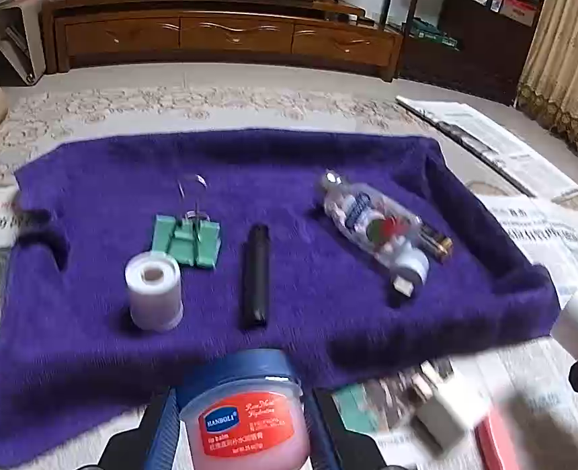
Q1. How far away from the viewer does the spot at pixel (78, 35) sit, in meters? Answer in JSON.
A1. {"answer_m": 1.65}

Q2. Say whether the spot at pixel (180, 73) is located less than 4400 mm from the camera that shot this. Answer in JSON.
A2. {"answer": true}

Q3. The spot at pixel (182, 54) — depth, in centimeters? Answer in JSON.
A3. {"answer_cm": 188}

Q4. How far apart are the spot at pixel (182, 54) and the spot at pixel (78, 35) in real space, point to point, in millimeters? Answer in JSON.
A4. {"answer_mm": 528}

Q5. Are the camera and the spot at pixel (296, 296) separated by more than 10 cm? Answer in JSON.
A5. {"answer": true}

